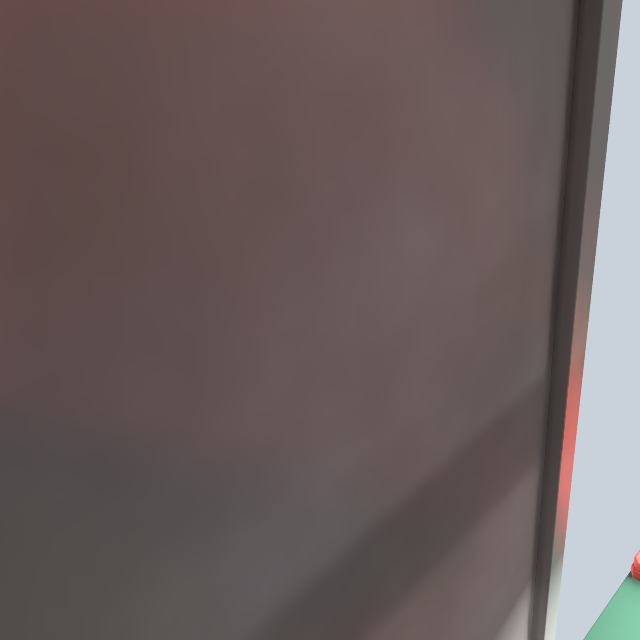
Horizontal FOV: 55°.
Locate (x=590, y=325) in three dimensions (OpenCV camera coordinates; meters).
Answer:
(0.298, 0.006, 0.677)

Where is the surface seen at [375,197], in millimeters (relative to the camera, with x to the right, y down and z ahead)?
(35, -76, 382)

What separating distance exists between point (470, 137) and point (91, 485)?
330 millimetres

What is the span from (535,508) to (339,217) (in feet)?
1.722

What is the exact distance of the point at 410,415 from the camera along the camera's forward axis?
1.580ft

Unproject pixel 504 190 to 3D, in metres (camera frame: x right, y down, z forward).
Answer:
(0.145, -0.102, 0.484)

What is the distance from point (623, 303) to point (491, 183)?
35.9 centimetres

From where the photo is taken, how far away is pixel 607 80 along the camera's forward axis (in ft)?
1.667

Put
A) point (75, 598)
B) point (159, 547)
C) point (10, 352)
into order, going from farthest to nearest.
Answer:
1. point (159, 547)
2. point (75, 598)
3. point (10, 352)

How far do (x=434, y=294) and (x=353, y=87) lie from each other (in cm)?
17.2

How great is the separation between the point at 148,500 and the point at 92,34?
225mm

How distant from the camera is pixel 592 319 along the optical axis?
0.676m

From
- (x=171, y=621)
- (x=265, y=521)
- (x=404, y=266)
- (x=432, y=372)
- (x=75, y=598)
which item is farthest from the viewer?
(x=432, y=372)

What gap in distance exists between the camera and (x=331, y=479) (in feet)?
1.422

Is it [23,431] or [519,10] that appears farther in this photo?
[519,10]

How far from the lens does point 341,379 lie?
16.13 inches

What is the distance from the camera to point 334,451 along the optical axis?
427 millimetres

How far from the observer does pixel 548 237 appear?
0.558 m

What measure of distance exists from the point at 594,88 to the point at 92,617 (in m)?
0.516

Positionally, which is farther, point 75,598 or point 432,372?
point 432,372

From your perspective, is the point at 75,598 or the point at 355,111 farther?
the point at 355,111

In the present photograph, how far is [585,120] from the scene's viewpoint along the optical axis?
20.23 inches

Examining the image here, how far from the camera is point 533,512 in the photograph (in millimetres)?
730
